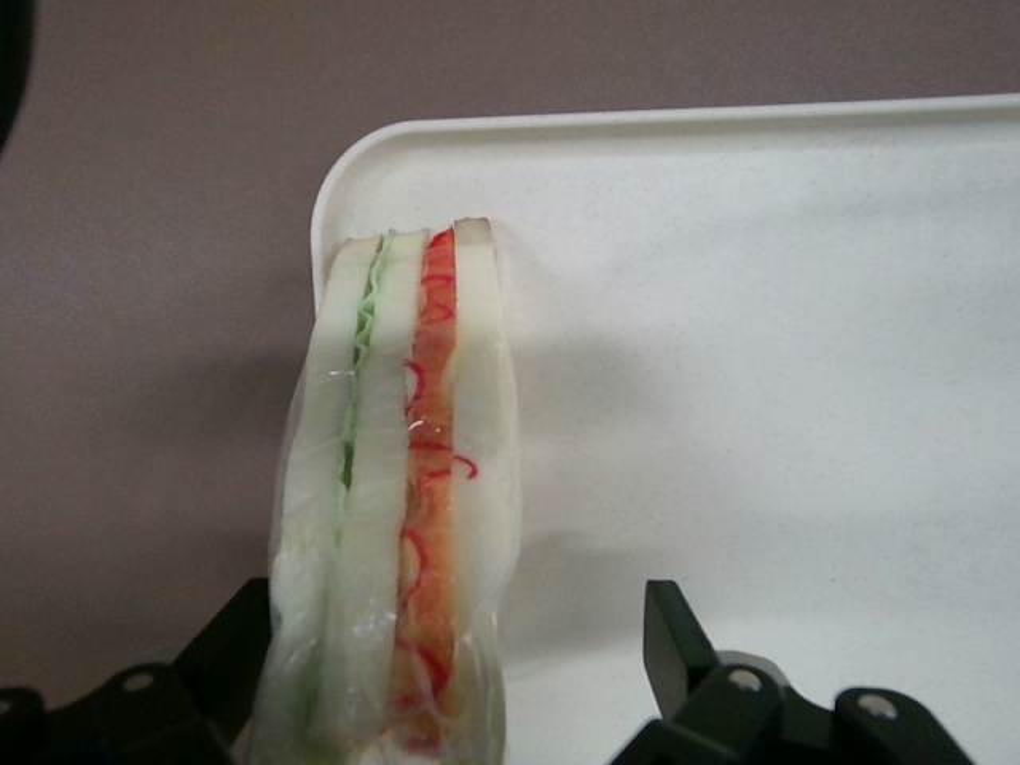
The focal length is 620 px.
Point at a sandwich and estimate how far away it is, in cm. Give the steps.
Pixel: (399, 509)
Opposite edges: (279, 485), (519, 502)
Size in the image = √((519 − 279)² + (502 − 485)²) = 241 px
Physical size ≈ 5.4 cm
Depth = focal length × physical size / size in the image = 620 × 5.4 / 241 = 13.9 cm
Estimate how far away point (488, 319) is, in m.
0.165
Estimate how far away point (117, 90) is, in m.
0.198
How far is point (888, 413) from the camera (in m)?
0.191
